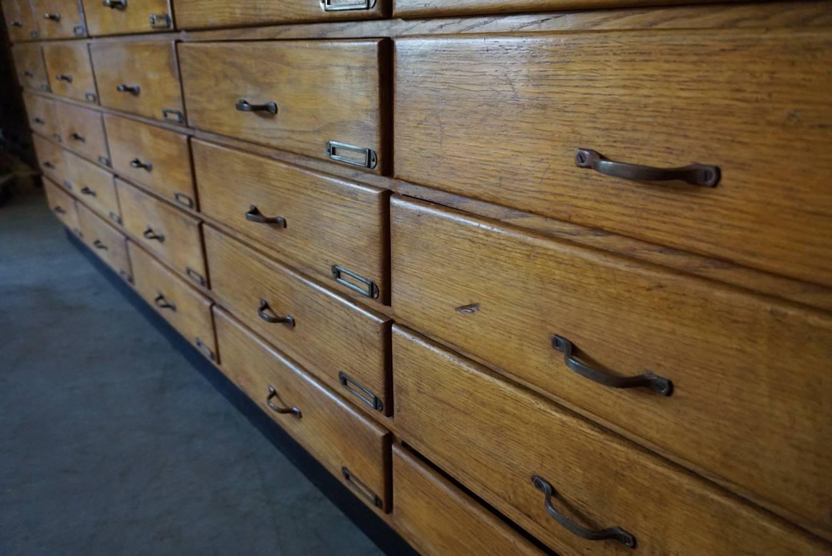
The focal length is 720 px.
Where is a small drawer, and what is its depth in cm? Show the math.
Position in the image: (309, 412)
Opposite edges: (214, 315), (389, 487)
Apparent size = √((389 - 214)² + (487 - 315)²) = 245 px
Actual size ≈ 33.5 cm
Distance from the camera = focal length × actual size / apparent size = 720 × 33.5 / 245 = 98.4 cm
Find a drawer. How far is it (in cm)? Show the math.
Position in the image: (294, 94)
Opposite edges: (182, 77), (385, 110)
Apparent size = √((385 - 182)² + (110 - 77)²) = 206 px
Actual size ≈ 23.6 cm
Distance from the camera = focal length × actual size / apparent size = 720 × 23.6 / 206 = 82.5 cm
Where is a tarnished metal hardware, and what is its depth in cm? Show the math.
Position in the image: (647, 171)
Opposite edges: (575, 160), (718, 179)
Apparent size = √((718 - 575)² + (179 - 160)²) = 144 px
Actual size ≈ 10.8 cm
Distance from the camera = focal length × actual size / apparent size = 720 × 10.8 / 144 = 54.0 cm
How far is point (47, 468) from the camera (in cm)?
114.1
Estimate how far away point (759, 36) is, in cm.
49.6
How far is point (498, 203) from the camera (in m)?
0.65
